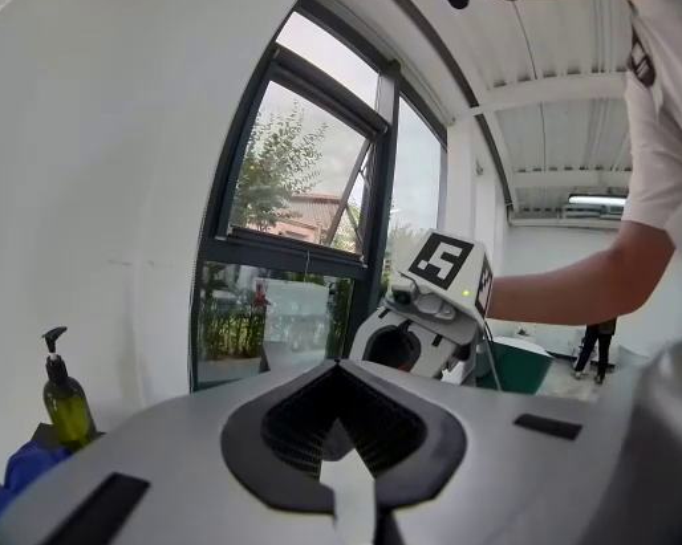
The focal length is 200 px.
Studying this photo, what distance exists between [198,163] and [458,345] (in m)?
0.459

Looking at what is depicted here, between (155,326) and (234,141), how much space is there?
1.908ft

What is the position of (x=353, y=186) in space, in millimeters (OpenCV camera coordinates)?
(66, -445, 978)

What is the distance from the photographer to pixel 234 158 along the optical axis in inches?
21.22

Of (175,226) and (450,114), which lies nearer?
(175,226)

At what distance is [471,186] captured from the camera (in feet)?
4.514

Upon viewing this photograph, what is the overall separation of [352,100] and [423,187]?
40.24 inches

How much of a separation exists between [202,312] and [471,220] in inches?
71.57

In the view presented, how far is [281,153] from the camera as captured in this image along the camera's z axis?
726 mm

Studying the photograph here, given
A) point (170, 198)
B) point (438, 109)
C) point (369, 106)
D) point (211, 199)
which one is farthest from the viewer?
point (438, 109)

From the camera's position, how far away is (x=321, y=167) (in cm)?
85.6

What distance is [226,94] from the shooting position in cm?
28.2

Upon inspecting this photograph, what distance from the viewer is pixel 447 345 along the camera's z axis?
161 millimetres

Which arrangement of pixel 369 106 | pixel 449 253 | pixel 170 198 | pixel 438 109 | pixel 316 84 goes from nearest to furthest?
pixel 449 253 → pixel 170 198 → pixel 316 84 → pixel 369 106 → pixel 438 109

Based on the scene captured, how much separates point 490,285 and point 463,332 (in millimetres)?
60

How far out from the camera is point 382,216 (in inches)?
38.47

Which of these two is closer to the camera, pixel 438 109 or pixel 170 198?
pixel 170 198

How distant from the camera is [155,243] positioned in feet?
0.854

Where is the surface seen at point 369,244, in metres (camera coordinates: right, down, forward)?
(0.145, -0.142, 1.003)

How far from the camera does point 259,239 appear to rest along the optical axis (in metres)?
0.638

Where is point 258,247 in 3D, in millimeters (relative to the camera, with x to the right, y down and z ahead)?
(-279, -84, 640)

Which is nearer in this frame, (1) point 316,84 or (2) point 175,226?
(2) point 175,226

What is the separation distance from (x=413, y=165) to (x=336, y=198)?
932 mm
